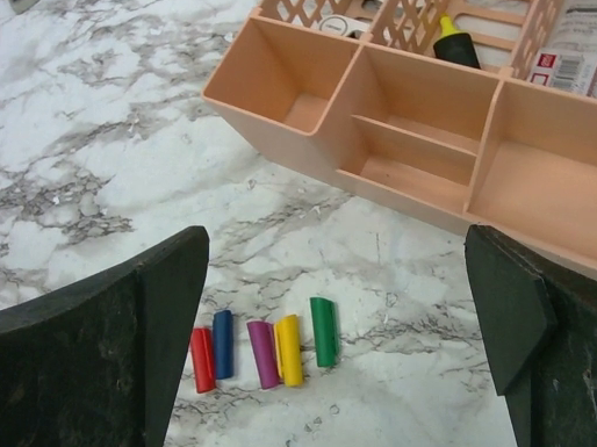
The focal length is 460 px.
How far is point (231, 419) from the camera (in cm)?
28.2
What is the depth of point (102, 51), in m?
0.45
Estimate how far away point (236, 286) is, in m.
0.32
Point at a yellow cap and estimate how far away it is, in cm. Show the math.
Pixel: (287, 326)
Endpoints: (284, 318), (291, 386)
Size in pixels = √((291 - 284)² + (386 - 318)²) = 68 px
Physical size ≈ 4.0 cm
Distance from the camera = focal length · physical size / size in pixels = 460 · 4.0 / 68 = 27.1 cm
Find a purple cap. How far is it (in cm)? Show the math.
Pixel: (260, 331)
Endpoints: (259, 320), (268, 388)
Size in pixels = √((268 - 259)² + (388 - 320)²) = 69 px
Physical size ≈ 4.1 cm
Distance from the camera = focal length · physical size / size in pixels = 460 · 4.1 / 69 = 27.3 cm
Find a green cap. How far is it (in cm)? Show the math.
Pixel: (323, 308)
Endpoints: (321, 297), (329, 365)
Size in pixels = √((329 - 321)² + (365 - 297)²) = 68 px
Physical size ≈ 4.0 cm
Distance from the camera = focal length · physical size / size in pixels = 460 · 4.0 / 68 = 27.1 cm
